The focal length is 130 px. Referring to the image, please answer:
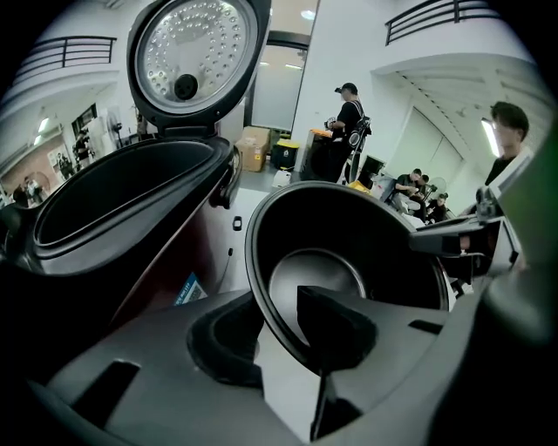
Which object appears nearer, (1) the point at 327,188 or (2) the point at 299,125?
(1) the point at 327,188

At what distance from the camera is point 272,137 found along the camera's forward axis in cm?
260.5

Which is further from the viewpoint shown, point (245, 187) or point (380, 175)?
point (380, 175)

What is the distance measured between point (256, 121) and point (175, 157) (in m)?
2.983

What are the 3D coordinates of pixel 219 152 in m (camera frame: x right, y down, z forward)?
(-0.071, -0.083, 0.136)

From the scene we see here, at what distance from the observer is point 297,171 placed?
8.512ft

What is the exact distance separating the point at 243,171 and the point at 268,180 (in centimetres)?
52.8

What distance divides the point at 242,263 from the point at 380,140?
3.475 m

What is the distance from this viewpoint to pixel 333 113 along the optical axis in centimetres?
194.1

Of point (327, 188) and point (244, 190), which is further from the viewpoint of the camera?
point (244, 190)

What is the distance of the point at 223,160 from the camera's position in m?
0.122

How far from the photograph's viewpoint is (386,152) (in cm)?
229.7

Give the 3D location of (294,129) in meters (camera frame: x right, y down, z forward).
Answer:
(0.281, -1.831, 2.263)

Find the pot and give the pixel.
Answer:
(318, 270)

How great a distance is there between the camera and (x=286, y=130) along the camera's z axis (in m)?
2.466

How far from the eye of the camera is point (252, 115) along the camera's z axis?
88.60 inches

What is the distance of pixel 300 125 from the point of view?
2188mm

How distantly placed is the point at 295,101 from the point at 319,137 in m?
1.205
